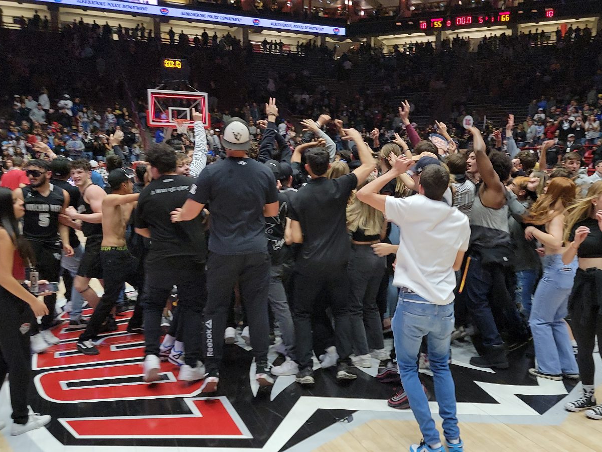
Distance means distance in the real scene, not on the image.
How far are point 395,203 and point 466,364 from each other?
2.20m

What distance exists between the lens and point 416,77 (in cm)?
2414

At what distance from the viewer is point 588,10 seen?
2214 cm

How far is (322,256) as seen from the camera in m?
3.74

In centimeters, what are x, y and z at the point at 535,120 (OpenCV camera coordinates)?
(819, -368, 1729)

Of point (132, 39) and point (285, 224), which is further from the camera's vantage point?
point (132, 39)

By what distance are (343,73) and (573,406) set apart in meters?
23.9

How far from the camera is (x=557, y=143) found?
1504cm

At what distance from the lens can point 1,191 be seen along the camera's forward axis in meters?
3.08

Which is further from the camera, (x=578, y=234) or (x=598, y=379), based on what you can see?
(x=598, y=379)

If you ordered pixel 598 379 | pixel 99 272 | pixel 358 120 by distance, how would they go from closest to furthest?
pixel 598 379 < pixel 99 272 < pixel 358 120

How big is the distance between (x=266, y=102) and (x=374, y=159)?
18925mm

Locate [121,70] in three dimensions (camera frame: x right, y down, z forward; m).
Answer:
(-7.33, -6.36, 21.10)

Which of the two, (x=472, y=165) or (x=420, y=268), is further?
(x=472, y=165)

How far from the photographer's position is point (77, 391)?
4.00m

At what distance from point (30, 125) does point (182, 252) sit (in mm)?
14037

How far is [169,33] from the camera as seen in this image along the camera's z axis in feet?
77.1

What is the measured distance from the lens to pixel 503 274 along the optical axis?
4297 mm

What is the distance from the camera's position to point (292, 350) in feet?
14.1

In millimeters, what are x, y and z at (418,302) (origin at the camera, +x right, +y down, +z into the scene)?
(664, 433, 2835)

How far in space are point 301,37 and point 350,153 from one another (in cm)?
2565

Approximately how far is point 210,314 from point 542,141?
15401 mm

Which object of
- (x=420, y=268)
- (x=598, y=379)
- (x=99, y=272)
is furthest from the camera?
(x=99, y=272)
